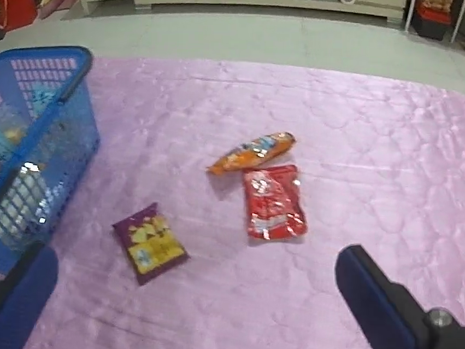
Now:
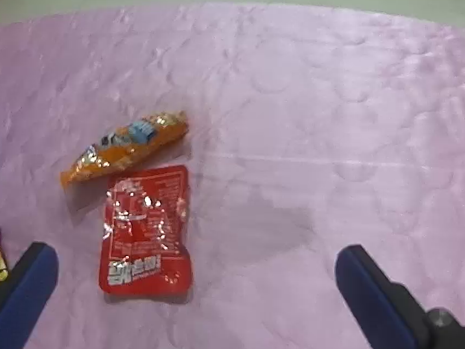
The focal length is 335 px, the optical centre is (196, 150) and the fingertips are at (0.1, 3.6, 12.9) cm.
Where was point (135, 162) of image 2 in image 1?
[261, 162]
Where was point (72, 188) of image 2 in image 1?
[213, 177]
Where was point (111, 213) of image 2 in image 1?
[248, 192]
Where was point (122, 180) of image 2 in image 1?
[252, 172]
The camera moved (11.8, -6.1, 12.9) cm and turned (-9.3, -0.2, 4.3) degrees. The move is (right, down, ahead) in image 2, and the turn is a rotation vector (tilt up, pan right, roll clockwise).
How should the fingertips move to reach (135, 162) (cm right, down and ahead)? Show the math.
In image 1: (261, 162)
Lens distortion: small
Corrected for the turn = (261, 162) rotated by (9.3, 0.2, -4.3) degrees = (261, 102)
Disparity in x = 261 - 135 = 126 px
Pixels from centre = 261 - 196 = 65 px
Depth = (focal length × move right - pixels from centre × move ahead) / disparity = (335 × 11.8 - 65 × 12.9) / 126 = (3953 - 838.5) / 126 = 3114.5 / 126 = 24.7 cm
Right of the camera = (x - centre x) × depth / focal length = (135 - 196) × 24.7 / 335 = -4.5 cm
Down from the camera = (y - centre y) × depth / focal length = (162 - 150) × 24.7 / 335 = 0.9 cm
From the fingertips = (right, down, depth) - fingertips = (-4.5, 0.9, 24.7) - (0.1, 3.6, 12.9) = (-4.6, -2.7, 11.8) cm
Between the fingers? no
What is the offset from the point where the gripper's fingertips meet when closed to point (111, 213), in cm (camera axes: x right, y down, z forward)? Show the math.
In image 1: (248, 192)
Lens distortion: small
Corrected for the turn = (248, 192) rotated by (9.3, 0.2, -4.3) degrees = (250, 133)
Disparity in x = 250 - 111 = 139 px
Pixels from centre = 250 - 196 = 54 px
Depth = (focal length × move right - pixels from centre × move ahead) / disparity = (335 × 11.8 - 54 × 12.9) / 139 = (3953 - 696.6) / 139 = 3256.4 / 139 = 23.4 cm
Right of the camera ≈ -6.1 cm
Down from the camera ≈ 4.6 cm
From the fingertips = (right, down, depth) - fingertips = (-6.1, 4.6, 23.4) - (0.1, 3.6, 12.9) = (-6.2, 1.0, 10.5) cm
Between the fingers? no
